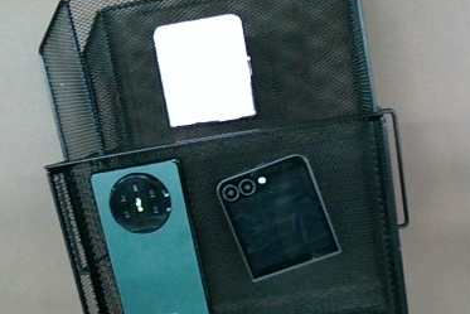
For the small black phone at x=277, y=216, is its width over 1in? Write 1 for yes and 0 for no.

1

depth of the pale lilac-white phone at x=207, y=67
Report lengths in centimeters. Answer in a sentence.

The distance from the camera to the pale lilac-white phone at x=207, y=67 is 40.4cm.

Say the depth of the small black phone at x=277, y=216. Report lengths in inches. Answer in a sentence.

From the viewpoint of this photo, the small black phone at x=277, y=216 is 14.4in away.

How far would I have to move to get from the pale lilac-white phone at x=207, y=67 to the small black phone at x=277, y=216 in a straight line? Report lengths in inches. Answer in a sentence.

The small black phone at x=277, y=216 lies at a distance from the pale lilac-white phone at x=207, y=67 of about 5.5in.

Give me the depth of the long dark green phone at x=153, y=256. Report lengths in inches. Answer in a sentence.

Along the camera's viewing axis, the long dark green phone at x=153, y=256 is 14.8in out.

